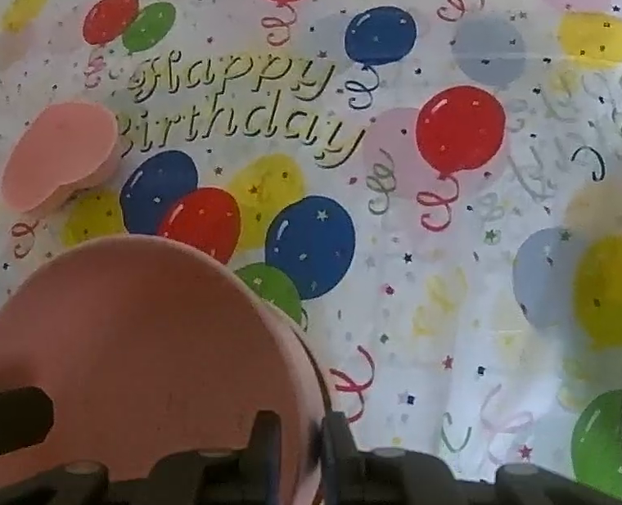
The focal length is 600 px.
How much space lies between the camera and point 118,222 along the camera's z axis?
30.3 cm

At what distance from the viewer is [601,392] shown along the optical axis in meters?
0.222

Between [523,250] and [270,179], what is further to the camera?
[270,179]

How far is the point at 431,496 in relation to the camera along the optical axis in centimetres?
8.2

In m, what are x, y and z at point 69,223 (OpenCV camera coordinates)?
(-0.129, -0.017, 0.309)

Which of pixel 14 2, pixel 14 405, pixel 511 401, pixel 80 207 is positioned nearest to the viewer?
pixel 14 405

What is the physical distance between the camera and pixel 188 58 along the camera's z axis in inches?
13.28

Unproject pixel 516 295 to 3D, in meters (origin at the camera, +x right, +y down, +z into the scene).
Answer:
(0.086, 0.017, 0.247)

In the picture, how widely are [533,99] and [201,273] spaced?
200 mm

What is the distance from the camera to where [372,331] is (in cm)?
25.4

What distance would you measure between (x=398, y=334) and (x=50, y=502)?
189mm

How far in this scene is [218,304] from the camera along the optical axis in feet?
0.555

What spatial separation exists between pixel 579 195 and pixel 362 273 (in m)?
0.106

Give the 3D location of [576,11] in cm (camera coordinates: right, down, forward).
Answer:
(14.8, -13.6, 29.8)

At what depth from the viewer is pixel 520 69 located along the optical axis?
29.0 centimetres

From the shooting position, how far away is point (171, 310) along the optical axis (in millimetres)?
174

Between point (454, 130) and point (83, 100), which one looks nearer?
point (454, 130)

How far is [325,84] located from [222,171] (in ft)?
0.231

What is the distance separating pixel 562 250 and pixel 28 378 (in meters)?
0.215

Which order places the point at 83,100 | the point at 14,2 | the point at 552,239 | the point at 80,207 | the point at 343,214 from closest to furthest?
the point at 552,239 < the point at 343,214 < the point at 80,207 < the point at 83,100 < the point at 14,2

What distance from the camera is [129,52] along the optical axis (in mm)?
352

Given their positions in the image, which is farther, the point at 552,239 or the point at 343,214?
the point at 343,214

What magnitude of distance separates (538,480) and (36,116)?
0.356m
